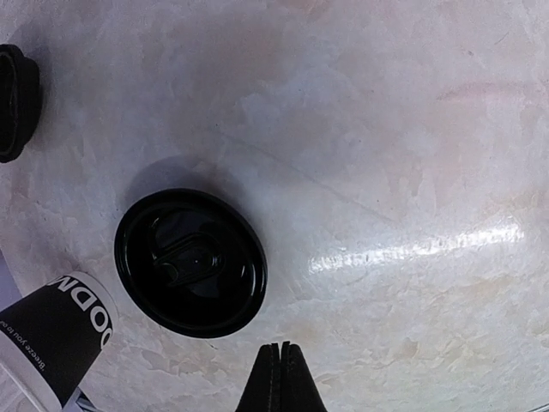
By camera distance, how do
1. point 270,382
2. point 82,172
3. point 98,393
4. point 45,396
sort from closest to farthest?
point 270,382 < point 45,396 < point 82,172 < point 98,393

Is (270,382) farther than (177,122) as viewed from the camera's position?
No

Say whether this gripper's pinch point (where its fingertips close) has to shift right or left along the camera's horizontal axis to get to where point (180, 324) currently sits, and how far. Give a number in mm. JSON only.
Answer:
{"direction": "left", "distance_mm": 58}

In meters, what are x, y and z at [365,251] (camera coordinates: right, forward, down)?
(0.049, 0.158, 0.024)

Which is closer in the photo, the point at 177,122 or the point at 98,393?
the point at 177,122

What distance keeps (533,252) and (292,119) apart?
0.545 feet

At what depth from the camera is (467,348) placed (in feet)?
0.543

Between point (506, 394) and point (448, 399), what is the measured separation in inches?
2.49

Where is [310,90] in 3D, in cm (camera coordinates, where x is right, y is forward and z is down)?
(1.7, 13.7, -5.5)

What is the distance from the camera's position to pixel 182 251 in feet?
0.560

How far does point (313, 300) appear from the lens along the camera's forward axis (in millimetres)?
174

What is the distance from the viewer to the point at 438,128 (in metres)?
0.130

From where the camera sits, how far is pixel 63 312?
163 mm

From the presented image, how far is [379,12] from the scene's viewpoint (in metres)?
0.118

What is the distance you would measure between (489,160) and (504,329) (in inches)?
4.80

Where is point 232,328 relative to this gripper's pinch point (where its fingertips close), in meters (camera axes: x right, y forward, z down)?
(-0.026, 0.069, 0.019)

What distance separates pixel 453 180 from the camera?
13.6cm

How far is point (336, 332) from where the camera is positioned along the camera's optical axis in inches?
7.03

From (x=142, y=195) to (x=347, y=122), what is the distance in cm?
12.5

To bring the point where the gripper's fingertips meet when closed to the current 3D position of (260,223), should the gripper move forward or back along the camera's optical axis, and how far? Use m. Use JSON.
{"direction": "forward", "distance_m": 0.070}

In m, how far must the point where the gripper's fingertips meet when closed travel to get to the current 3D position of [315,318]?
0.089

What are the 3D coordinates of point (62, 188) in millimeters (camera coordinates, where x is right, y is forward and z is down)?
(-158, 186, -13)

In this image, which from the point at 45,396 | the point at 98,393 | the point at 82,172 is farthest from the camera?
the point at 98,393

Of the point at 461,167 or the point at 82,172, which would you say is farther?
the point at 82,172

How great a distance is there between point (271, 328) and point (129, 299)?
0.110 meters

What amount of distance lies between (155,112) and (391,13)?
5.25 inches

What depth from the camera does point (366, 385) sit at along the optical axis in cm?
19.1
